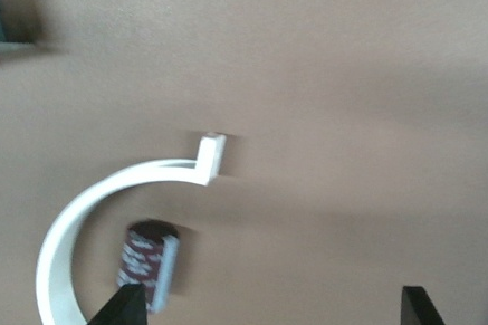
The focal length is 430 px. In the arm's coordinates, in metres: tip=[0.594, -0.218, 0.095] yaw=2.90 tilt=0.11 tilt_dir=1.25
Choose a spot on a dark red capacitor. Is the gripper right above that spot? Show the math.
Dark red capacitor: at (149, 264)
Where the gripper would land: (284, 216)
Gap right in the picture ≈ -0.074 m
Gap up in the picture ≈ -0.015 m
Picture right, in the arm's axes = (cos(yaw), sin(yaw)) = (cos(2.90), sin(2.90)) = (-0.971, 0.239)
Picture up, in the arm's axes = (-sin(yaw), cos(yaw)) = (-0.239, -0.971)
Move = gap right × picture right + gap up × picture up = -0.074 × (-0.971, 0.239) + (-0.015) × (-0.239, -0.971) = (0.075, -0.003) m
Target = tip + move = (0.594, -0.218) + (0.075, -0.003) = (0.669, -0.221) m
Distance to move = √(0.075² + (-0.003)²) = 0.075 m
Lined up (within 0.02 m)? 0.075 ≥ 0.02, so no
